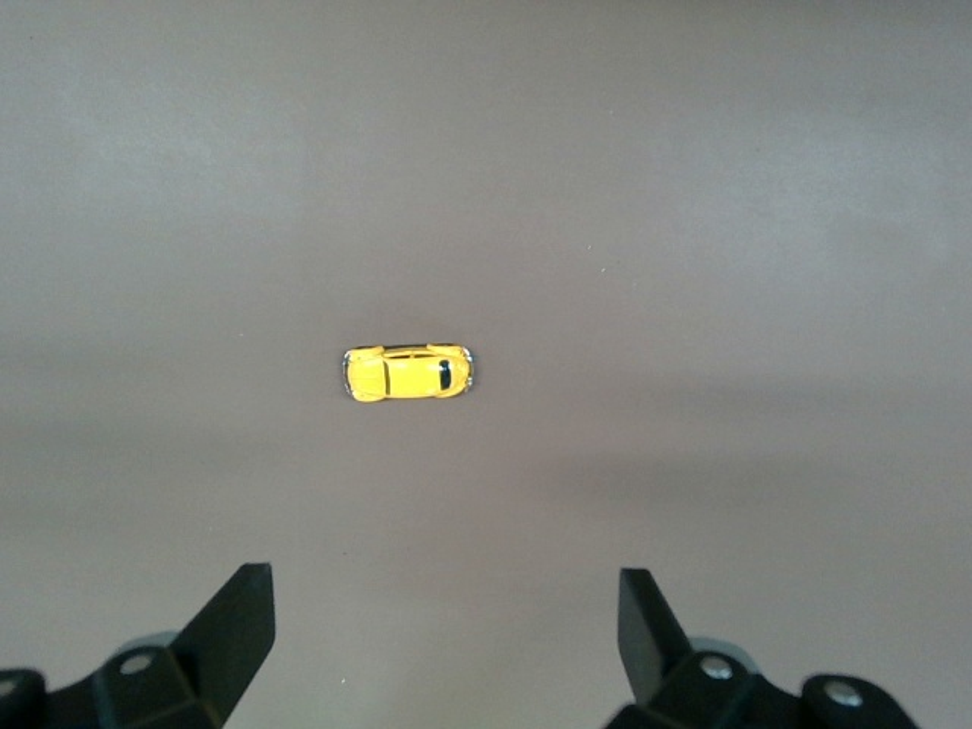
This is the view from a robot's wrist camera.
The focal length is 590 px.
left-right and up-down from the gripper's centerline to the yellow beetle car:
left 52 millimetres, then up 17 millimetres
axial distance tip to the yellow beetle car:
335 millimetres
